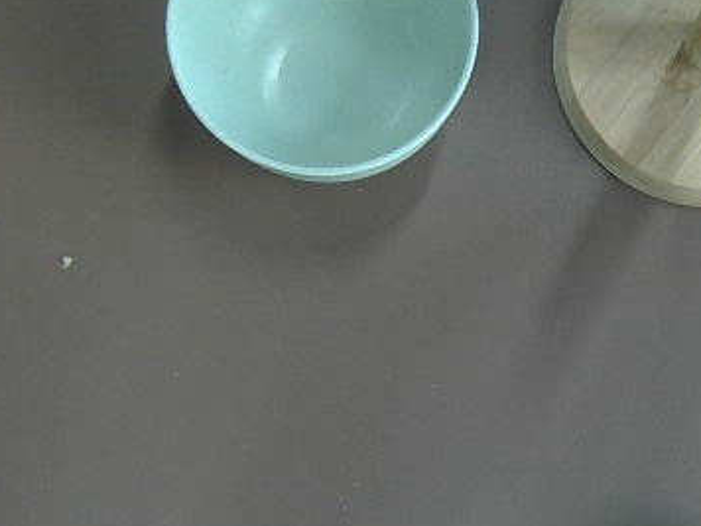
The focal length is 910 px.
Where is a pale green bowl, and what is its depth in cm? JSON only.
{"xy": [321, 42], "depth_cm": 44.3}
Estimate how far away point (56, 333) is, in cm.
43.3
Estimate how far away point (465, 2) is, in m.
0.396
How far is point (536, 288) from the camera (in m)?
0.440
